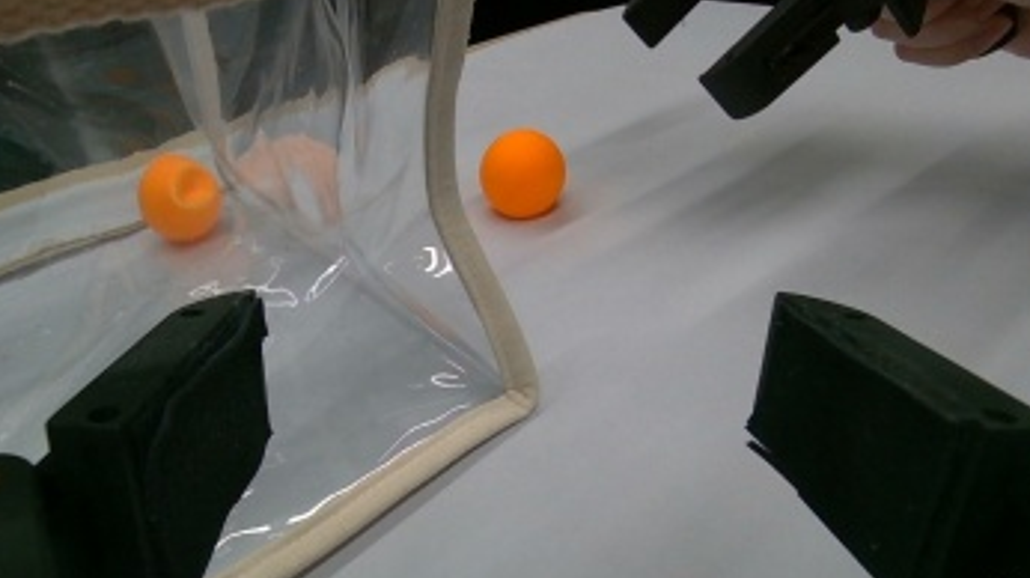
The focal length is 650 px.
A gripper closing on the orange ball at (522, 162) needs an opening of about 1.5 inches.
The estimated depth of the orange ball at (522, 162) from the camera is 11.4 inches.
